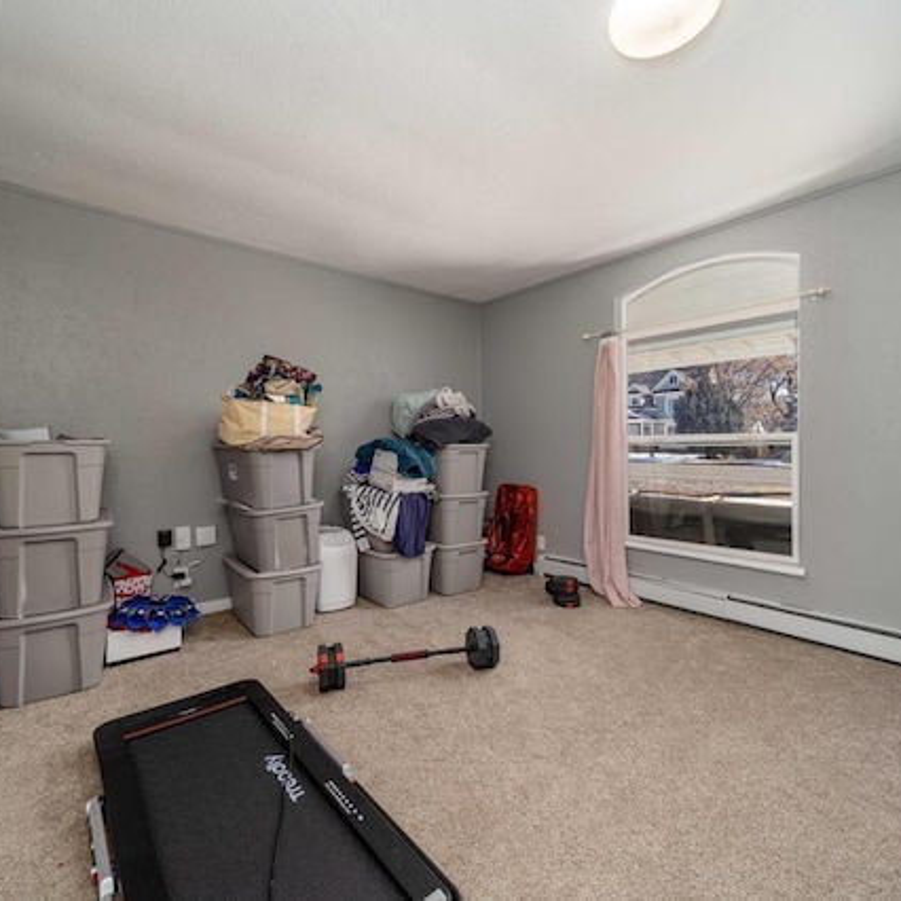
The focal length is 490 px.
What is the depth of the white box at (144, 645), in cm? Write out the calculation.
Opposite edges: (105, 648), (182, 643)
Physical size ≈ 38.5 cm
Size in the image = √((182 - 105)² + (648 - 643)²) = 77 px
Depth = focal length × physical size / size in the image = 490 × 38.5 / 77 = 245.0 cm
